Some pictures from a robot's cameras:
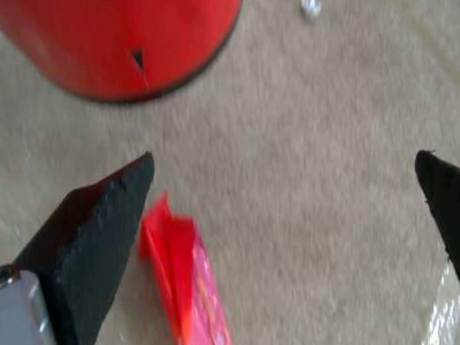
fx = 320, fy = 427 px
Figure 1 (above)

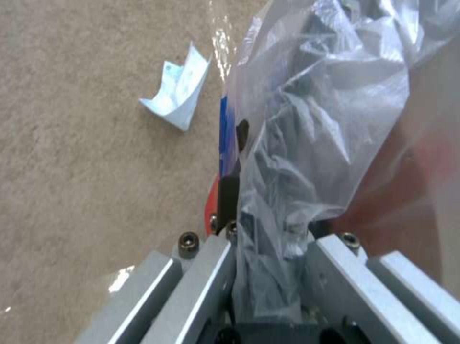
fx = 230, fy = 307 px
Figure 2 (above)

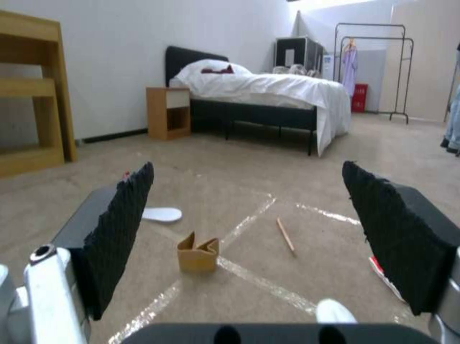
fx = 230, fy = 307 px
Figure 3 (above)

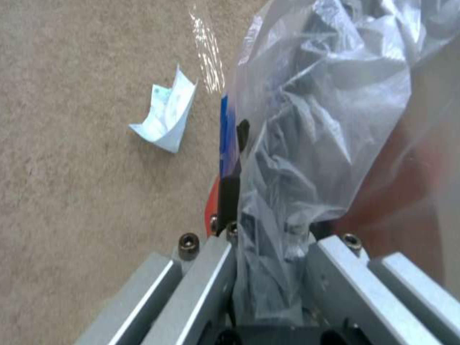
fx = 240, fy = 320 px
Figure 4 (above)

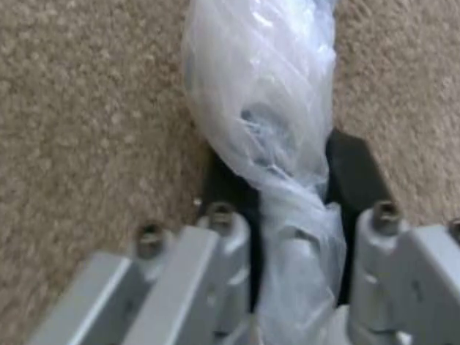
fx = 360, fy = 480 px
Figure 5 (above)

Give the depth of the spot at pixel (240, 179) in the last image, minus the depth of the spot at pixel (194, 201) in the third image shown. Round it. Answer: -1.20m.
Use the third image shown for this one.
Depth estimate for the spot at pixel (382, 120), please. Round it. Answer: 4.43m.
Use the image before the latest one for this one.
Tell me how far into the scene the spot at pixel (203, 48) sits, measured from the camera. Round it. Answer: 0.45m.
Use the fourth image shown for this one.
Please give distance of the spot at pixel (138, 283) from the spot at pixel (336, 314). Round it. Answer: 0.07m.
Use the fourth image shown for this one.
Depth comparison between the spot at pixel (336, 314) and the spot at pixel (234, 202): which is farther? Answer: The spot at pixel (234, 202).
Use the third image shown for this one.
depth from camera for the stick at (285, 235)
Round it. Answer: 1.00m.
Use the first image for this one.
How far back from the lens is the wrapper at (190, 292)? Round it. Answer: 0.28m.
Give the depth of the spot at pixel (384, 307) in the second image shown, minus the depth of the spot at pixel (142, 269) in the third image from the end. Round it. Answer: -0.75m.
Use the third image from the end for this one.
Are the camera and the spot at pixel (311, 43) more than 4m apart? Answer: Yes.
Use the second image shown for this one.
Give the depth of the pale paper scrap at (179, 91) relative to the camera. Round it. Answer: 0.36m.
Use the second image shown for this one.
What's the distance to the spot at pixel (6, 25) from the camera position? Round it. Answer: 0.36m.
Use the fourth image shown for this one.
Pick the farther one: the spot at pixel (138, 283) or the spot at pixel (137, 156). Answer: The spot at pixel (137, 156).
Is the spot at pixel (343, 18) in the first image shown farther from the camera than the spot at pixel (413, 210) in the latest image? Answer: Yes.
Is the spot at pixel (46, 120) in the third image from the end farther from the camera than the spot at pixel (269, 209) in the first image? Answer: Yes.
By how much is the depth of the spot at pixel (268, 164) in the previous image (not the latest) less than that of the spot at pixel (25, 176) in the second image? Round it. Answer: 0.24m.
